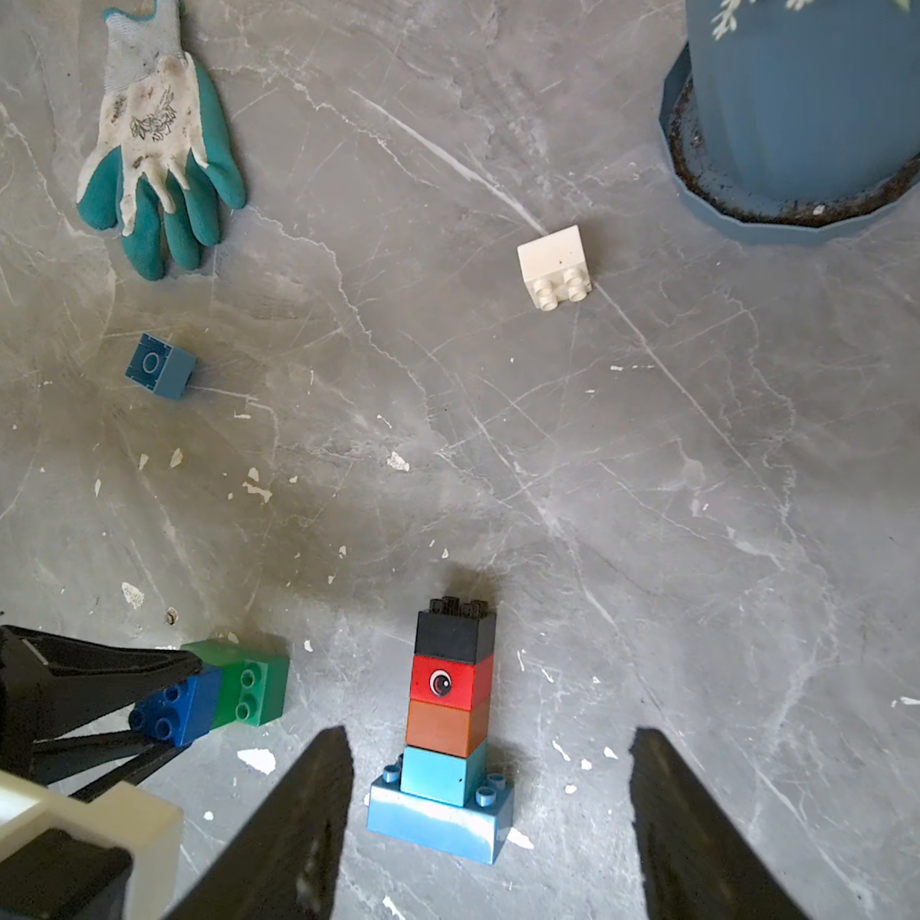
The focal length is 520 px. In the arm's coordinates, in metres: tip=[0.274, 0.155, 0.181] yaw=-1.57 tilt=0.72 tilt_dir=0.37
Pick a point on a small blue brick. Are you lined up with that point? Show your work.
Small blue brick: pixel (164, 366)
Where the gripper would land if lowered straight down: (588, 643)
Gap right in the image ~ -0.269 m
Gap up in the image ~ 0.156 m
Image right, in the arm's axes = (cos(yaw), sin(yaw)) = (cos(-1.57), sin(-1.57)) = (0.001, -1.000)
Image up, in the arm's axes = (-sin(yaw), cos(yaw)) = (1.000, 0.001)
Move = gap right * image right + gap up * image up = -0.269 * (0.001, -1.000) + 0.156 * (1.000, 0.001) = (0.156, 0.269) m
Target = tip + move = (0.274, 0.155) + (0.156, 0.269) = (0.430, 0.424) m
Distance to move = sqrt(0.156**2 + 0.269**2) = 0.311 m
Lined up (within 0.02 m)? 0.311 >= 0.02, so no
